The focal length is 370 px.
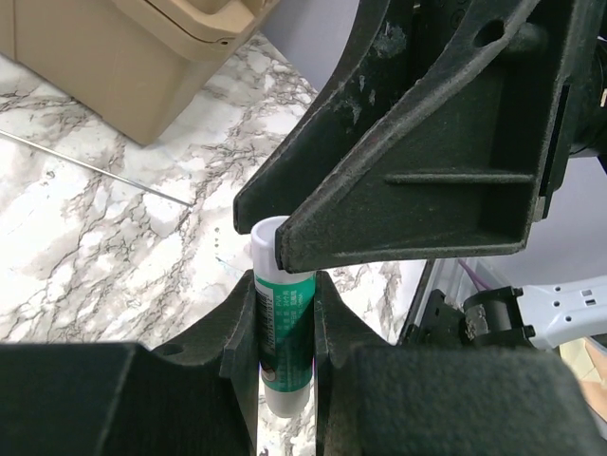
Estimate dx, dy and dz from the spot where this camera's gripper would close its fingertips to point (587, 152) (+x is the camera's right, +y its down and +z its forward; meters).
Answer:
(0.139, -0.056, 0.023)

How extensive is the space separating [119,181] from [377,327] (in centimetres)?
35.9

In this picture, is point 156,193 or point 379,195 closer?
point 379,195

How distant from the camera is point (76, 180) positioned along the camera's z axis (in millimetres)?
357

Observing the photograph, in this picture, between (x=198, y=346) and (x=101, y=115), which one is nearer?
(x=198, y=346)

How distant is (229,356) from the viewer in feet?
0.218

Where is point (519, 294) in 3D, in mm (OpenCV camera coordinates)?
(247, 71, 429)

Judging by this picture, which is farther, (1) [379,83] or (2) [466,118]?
(1) [379,83]

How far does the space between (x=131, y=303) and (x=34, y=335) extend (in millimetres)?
74

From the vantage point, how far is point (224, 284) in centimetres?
39.8

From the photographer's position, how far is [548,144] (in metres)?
0.112

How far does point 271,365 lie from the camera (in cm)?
8.0

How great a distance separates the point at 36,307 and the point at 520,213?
1.121ft

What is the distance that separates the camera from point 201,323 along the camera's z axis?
3.50 inches

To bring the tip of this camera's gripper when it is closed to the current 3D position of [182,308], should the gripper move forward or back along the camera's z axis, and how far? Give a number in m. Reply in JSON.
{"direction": "forward", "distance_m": 0.212}

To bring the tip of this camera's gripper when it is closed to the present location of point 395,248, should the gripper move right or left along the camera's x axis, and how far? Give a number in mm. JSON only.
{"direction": "right", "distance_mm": 33}

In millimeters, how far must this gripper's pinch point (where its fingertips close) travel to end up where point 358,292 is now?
373

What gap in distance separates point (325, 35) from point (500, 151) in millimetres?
624

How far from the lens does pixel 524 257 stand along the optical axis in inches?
28.41

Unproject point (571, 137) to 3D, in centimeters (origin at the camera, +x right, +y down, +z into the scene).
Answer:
(9.0, -3.2, 12.4)

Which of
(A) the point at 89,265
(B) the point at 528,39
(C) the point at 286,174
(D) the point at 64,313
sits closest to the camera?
(B) the point at 528,39

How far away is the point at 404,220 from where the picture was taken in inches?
4.35

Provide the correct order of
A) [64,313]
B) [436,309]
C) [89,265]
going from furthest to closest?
1. [436,309]
2. [89,265]
3. [64,313]

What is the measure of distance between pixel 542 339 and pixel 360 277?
0.737ft

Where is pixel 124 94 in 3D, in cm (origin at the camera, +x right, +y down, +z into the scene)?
(-17.6, -13.3, 35.6)

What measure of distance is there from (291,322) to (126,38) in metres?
0.317

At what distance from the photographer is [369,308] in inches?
19.87
